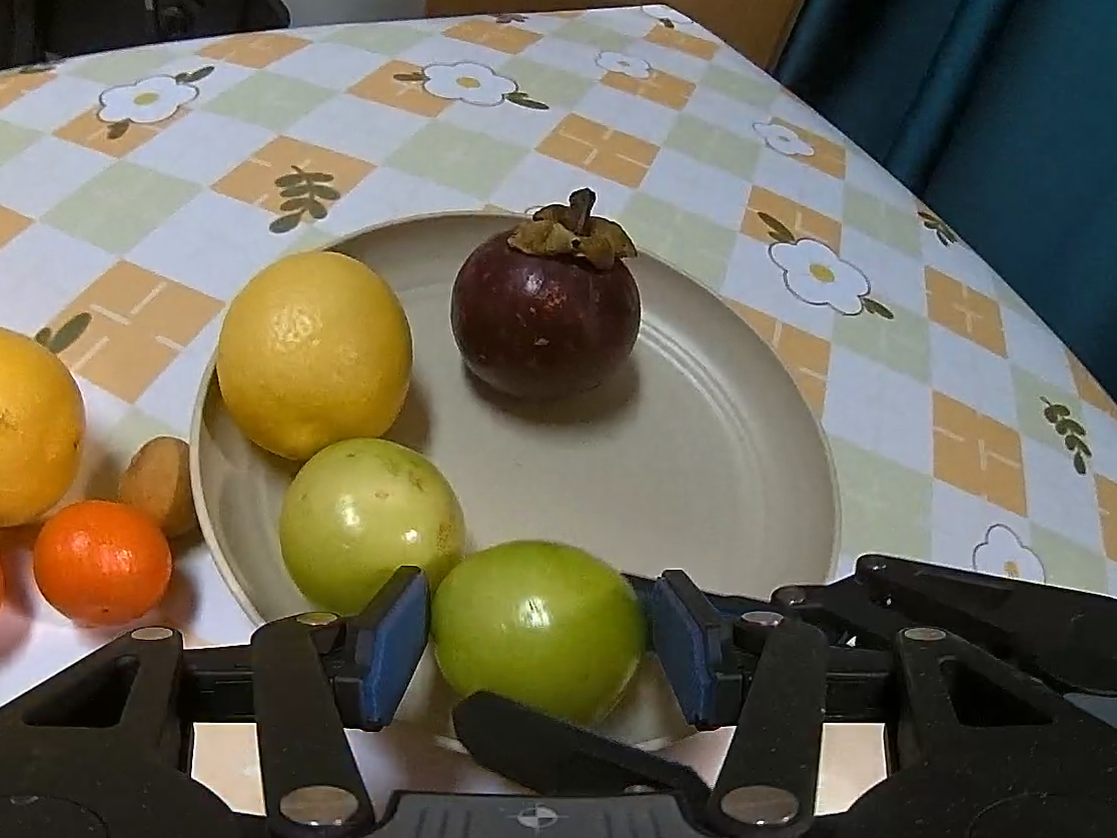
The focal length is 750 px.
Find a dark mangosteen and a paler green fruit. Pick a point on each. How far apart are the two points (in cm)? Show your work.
Dark mangosteen: at (546, 312), depth: about 21.2 cm
Paler green fruit: at (371, 525), depth: about 16.5 cm
Gap in the image plane: about 6.6 cm
Depth gap = 21.2 - 16.5 = 4.7 cm
Total distance = sqrt(gap in the image plane^2 + depth gap^2) = sqrt(6.6^2 + 4.7^2) = 8.1 cm
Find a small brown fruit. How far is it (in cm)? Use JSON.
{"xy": [161, 485], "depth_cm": 18.0}
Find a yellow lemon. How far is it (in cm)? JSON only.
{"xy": [314, 354], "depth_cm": 18.3}
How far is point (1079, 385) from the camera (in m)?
0.353
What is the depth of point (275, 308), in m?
0.185
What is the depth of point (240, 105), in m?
0.340
